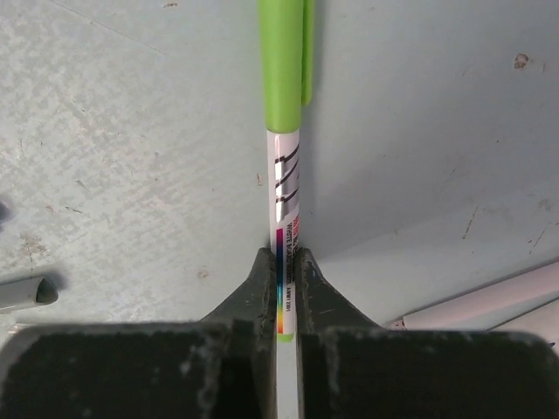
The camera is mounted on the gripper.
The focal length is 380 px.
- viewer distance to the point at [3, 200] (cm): 14.4
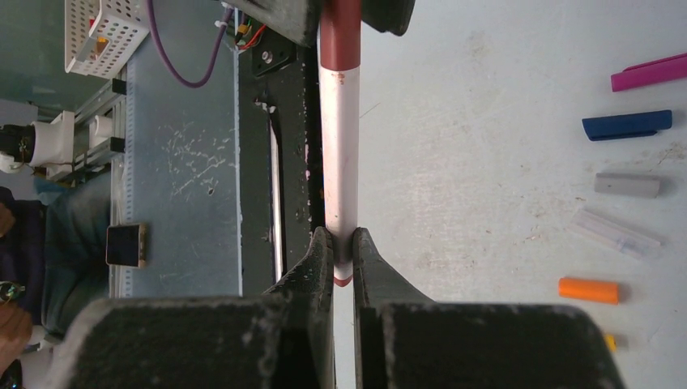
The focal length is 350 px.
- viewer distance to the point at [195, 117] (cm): 53.0
